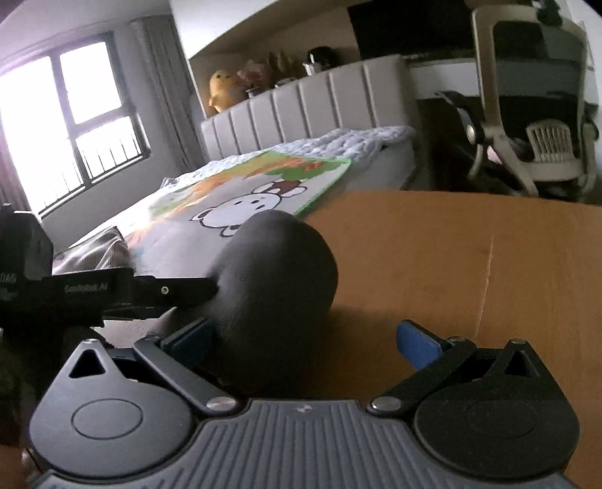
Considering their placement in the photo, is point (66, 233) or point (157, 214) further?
point (66, 233)

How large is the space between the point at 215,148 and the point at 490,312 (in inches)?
77.89

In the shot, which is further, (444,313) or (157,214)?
(157,214)

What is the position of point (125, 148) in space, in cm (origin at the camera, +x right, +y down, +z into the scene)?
(-162.4, -98.7, 205.8)

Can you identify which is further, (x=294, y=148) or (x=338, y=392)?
(x=294, y=148)

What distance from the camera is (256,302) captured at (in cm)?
15.7

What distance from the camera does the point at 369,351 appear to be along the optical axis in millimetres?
187

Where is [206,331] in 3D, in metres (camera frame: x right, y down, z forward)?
(-0.045, 0.035, 0.122)

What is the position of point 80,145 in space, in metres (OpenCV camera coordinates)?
(-1.952, -0.970, 1.741)

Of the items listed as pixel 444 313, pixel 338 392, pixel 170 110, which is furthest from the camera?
pixel 170 110

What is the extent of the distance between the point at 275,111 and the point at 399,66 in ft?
2.366

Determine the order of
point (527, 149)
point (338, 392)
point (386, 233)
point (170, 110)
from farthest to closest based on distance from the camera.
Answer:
point (170, 110) → point (527, 149) → point (386, 233) → point (338, 392)

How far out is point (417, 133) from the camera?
1100 millimetres

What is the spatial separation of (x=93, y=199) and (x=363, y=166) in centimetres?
233.1

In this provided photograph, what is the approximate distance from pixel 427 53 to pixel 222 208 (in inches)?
56.74

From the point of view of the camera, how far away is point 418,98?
3.436 ft

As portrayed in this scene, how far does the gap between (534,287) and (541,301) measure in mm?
18

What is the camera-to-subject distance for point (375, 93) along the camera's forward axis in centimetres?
107.0

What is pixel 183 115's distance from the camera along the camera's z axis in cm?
228.8

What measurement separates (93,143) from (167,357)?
273.1 cm

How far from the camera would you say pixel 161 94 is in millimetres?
2103

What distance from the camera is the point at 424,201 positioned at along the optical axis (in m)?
0.361

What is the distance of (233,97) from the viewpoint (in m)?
1.678
